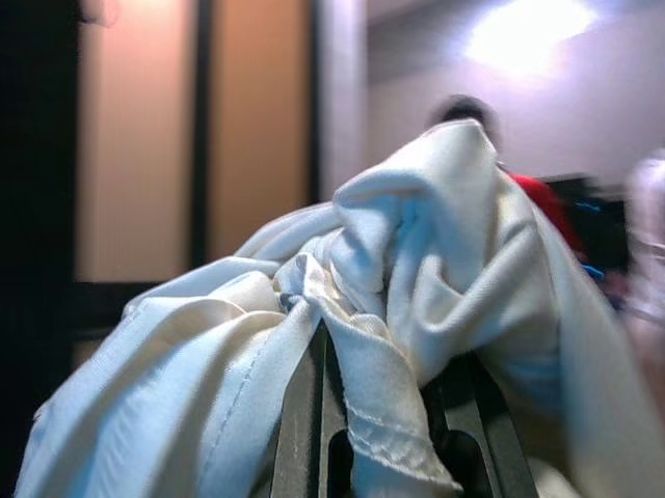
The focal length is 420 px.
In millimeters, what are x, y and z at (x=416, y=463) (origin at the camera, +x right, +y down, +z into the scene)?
(13, 32, 63)

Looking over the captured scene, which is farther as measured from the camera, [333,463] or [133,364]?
[133,364]

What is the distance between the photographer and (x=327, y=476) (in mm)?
61

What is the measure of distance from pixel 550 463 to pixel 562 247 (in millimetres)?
40

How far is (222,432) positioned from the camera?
8.0 centimetres

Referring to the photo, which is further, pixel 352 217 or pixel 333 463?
pixel 352 217

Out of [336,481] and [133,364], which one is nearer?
[336,481]

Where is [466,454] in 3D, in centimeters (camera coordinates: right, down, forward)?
(2.1, 3.2, 6.5)

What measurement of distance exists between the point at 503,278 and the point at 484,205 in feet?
0.05

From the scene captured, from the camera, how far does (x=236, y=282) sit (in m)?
0.13

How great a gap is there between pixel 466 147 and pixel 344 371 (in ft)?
0.16

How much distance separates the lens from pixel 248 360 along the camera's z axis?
89 mm

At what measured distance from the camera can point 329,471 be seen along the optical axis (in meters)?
0.06

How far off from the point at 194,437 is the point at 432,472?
45 mm

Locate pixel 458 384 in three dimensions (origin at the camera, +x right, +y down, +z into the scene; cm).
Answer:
(2.2, 2.4, 7.3)

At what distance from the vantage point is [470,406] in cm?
6.9

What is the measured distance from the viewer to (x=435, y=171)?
0.261 ft

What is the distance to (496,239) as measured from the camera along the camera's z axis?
0.08 meters

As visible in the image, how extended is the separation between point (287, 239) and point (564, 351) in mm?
82

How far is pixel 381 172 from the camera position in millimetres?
82
